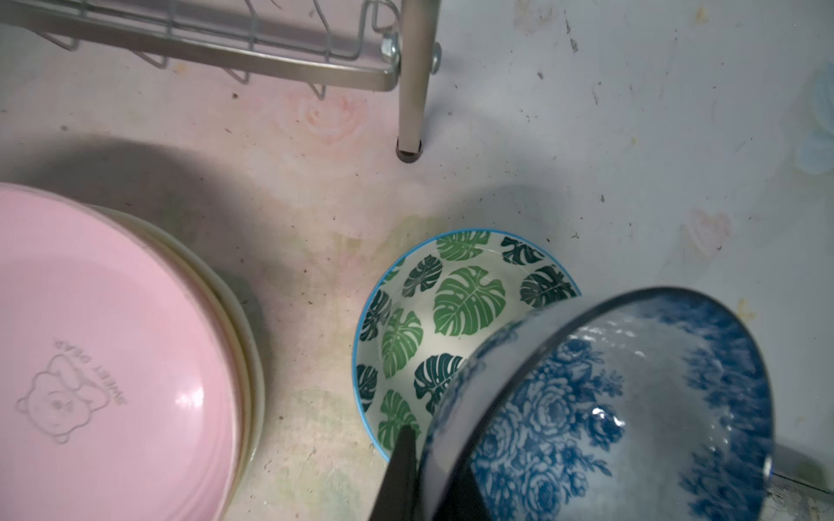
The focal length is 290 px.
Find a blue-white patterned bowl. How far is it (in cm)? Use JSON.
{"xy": [603, 413], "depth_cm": 12.1}
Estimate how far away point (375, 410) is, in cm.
14.2
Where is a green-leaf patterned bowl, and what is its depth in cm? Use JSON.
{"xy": [467, 281], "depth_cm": 19.0}
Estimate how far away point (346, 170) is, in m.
0.19
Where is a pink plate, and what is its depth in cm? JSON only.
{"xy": [120, 413], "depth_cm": 15.6}
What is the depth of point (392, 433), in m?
0.15
